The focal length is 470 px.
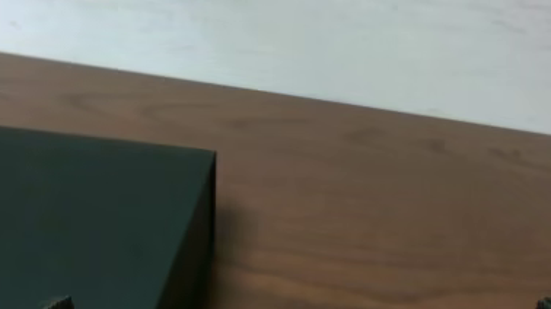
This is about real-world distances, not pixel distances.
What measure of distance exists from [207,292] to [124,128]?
0.244 metres

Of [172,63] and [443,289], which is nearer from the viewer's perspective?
[443,289]

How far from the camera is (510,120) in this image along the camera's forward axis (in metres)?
0.571

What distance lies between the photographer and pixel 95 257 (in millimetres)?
228

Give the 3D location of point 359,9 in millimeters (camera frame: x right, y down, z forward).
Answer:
(96, -164, 535)

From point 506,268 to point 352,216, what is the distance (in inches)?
5.12

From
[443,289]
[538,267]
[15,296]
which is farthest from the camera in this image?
[538,267]

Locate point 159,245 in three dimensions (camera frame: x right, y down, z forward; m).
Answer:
(-0.058, 0.046, 0.240)

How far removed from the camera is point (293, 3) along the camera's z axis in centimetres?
54.5

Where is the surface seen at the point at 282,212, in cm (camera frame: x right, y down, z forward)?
(0.6, 4.9, 40.5)

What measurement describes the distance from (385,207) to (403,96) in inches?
8.09

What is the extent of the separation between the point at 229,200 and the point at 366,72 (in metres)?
0.258

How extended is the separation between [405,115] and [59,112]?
40.7 cm

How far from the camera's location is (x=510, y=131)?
0.582 metres

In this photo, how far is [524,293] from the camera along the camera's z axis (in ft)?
1.112

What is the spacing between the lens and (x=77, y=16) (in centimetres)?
60.4

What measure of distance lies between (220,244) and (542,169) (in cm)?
36.8

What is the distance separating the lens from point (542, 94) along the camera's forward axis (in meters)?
0.549

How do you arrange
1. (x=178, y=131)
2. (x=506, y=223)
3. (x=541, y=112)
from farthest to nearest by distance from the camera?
(x=541, y=112)
(x=178, y=131)
(x=506, y=223)

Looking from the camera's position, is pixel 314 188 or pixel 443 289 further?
pixel 314 188

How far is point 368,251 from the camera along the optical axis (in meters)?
0.369

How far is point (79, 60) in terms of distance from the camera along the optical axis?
2.079ft

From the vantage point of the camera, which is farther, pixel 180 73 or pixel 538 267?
pixel 180 73
